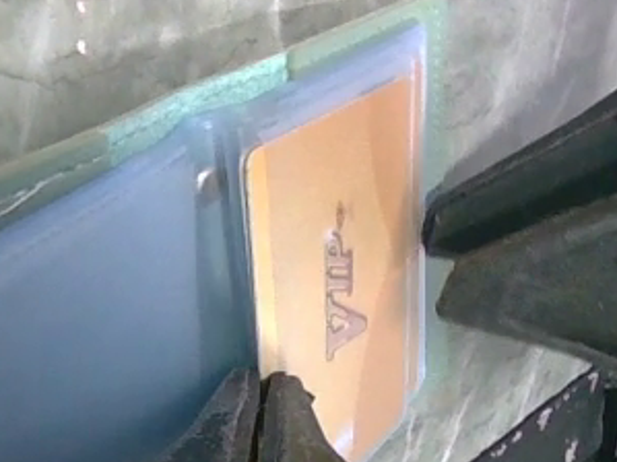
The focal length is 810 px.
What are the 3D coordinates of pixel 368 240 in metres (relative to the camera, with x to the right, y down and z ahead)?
(0.012, 0.002, 0.169)

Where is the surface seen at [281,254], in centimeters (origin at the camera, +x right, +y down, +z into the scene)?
(-0.5, 0.5, 14.8)

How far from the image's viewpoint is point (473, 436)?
257 millimetres

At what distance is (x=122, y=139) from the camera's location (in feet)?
0.437

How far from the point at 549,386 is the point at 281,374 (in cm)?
18.4

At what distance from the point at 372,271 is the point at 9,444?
83 millimetres

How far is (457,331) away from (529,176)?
0.210 feet

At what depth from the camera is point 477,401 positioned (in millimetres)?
253

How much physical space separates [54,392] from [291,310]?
48mm

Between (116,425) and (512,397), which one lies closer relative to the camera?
(116,425)

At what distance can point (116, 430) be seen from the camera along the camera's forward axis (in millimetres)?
133

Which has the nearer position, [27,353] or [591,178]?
[27,353]

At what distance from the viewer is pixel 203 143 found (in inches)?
5.40

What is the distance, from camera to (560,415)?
1.009 feet

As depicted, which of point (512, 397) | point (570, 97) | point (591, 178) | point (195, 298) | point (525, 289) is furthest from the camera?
point (512, 397)

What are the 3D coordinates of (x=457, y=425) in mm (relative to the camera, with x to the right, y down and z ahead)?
(46, 61, 248)

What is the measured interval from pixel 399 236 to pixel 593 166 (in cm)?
4.7

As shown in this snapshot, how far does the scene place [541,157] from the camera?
182mm

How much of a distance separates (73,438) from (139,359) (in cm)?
1.6

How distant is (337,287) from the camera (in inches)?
6.43

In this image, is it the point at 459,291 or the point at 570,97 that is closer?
the point at 459,291

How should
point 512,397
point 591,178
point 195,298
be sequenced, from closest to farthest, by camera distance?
point 195,298 → point 591,178 → point 512,397

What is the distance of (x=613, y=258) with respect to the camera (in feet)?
0.513
